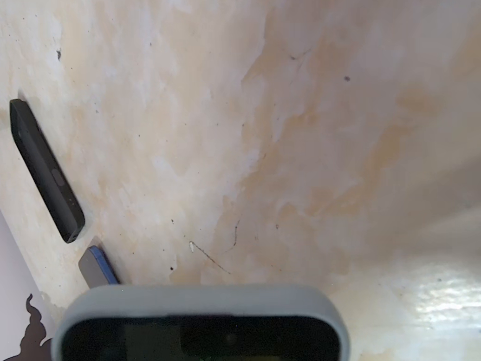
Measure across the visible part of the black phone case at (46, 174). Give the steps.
Actual span: about 15.4 cm
Edges: (10, 102), (77, 234)
Span in pixels = sqrt((77 - 10)^2 + (234 - 102)^2) = 148 px
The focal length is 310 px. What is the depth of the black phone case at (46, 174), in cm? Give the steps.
Distance from the camera = focal length * actual span / span in pixels = 310 * 15.4 / 148 = 32.3 cm
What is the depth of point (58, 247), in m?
0.44
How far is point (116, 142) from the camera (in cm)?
22.9
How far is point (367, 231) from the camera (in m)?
0.12
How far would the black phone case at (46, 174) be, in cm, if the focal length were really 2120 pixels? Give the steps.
Distance from the camera = focal length * actual span / span in pixels = 2120 * 15.4 / 148 = 220.6 cm
